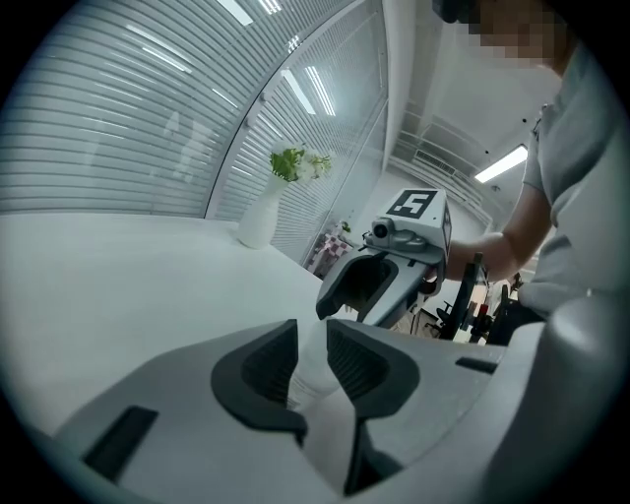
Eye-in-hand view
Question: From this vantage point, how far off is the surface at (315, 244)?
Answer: About 151.7 cm.

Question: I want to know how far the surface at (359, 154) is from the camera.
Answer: About 119.9 cm.

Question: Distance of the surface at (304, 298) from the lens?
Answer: About 31.1 cm.

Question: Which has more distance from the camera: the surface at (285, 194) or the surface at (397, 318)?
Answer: The surface at (285, 194).

